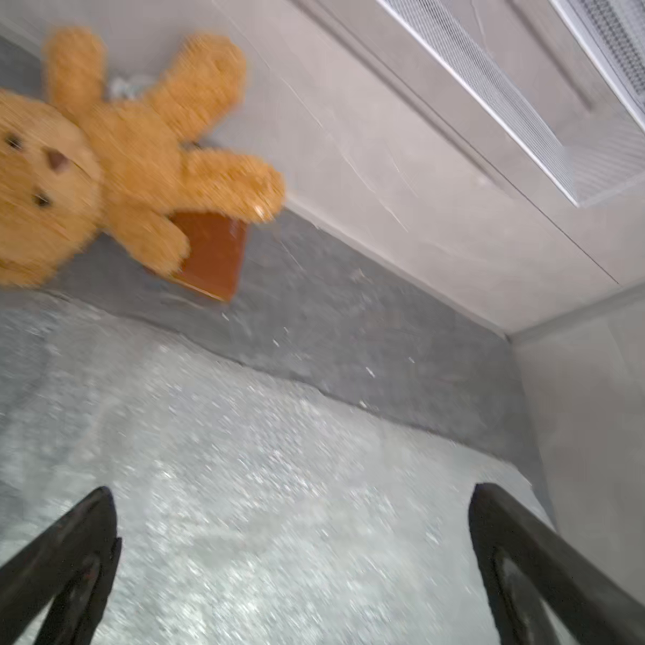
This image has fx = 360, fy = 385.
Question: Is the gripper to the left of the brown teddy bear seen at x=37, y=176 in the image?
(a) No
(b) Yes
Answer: a

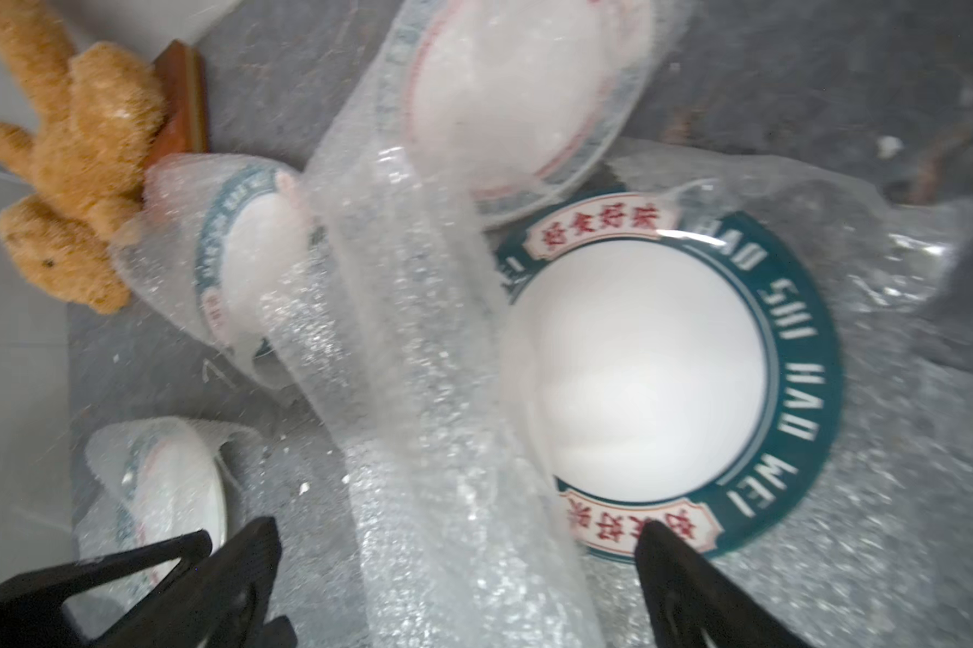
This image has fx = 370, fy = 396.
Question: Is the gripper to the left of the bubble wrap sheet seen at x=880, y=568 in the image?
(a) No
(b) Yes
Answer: b

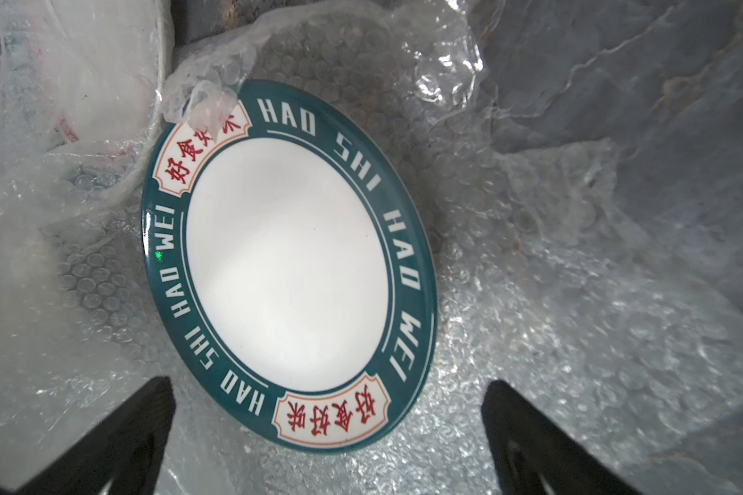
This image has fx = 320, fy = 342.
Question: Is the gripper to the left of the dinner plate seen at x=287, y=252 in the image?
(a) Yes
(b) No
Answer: b

